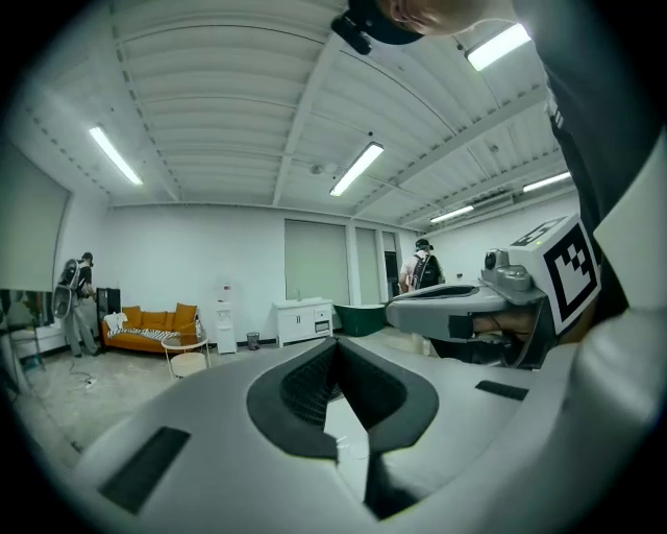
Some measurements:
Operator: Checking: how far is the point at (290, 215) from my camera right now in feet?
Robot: Approximately 12.1 feet.
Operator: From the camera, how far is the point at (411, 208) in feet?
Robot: It's about 13.5 feet away.
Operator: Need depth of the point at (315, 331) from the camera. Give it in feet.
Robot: Depth: 9.9 feet.
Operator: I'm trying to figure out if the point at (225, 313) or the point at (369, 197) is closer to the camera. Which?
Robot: The point at (225, 313) is closest.
